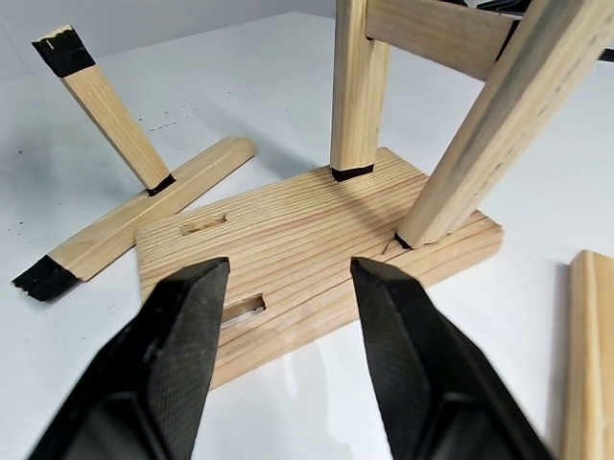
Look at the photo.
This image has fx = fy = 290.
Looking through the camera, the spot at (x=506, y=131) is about 12.2cm away.
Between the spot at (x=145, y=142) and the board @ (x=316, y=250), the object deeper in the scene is the spot at (x=145, y=142).
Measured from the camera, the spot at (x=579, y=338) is 15.5cm away.
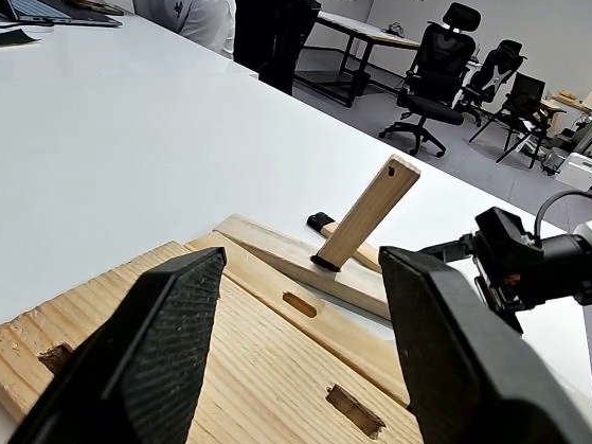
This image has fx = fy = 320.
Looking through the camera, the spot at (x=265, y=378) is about 19.6cm away.
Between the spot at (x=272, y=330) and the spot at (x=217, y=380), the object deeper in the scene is the spot at (x=272, y=330).
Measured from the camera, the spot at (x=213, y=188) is 39.4cm away.
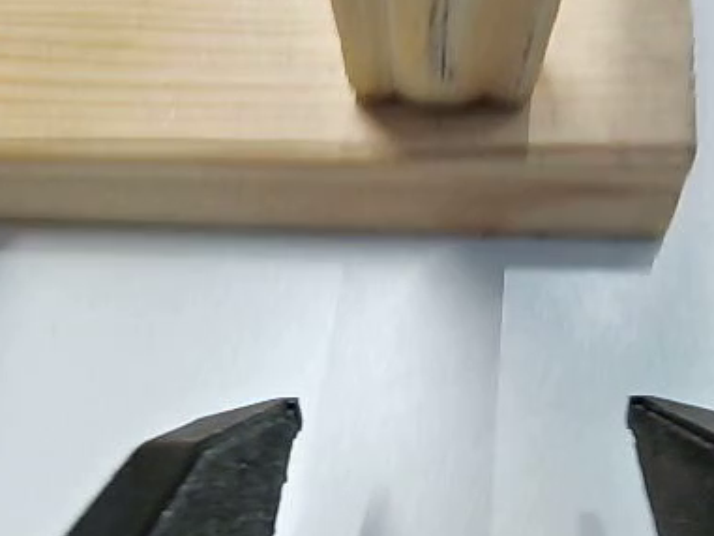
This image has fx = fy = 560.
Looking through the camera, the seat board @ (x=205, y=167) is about 14.3cm away.
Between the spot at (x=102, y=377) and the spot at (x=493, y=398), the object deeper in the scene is the spot at (x=102, y=377).
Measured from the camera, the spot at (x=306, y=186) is 14.1cm away.
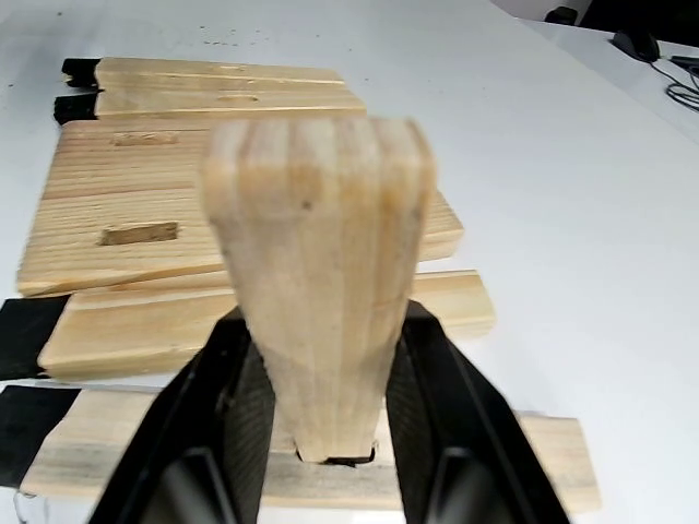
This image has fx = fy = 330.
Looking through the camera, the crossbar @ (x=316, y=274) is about 5.3cm away.
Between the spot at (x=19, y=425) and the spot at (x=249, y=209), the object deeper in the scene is the spot at (x=19, y=425).
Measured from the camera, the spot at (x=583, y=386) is 15.1cm away.
